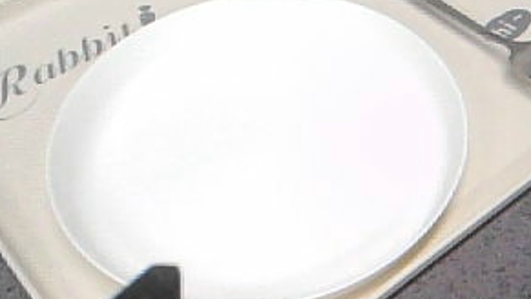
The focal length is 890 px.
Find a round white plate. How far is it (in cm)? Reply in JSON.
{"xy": [265, 143], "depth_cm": 41.1}
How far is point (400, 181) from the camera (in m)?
0.39
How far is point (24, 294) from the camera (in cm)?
36.6
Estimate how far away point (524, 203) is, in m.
0.39
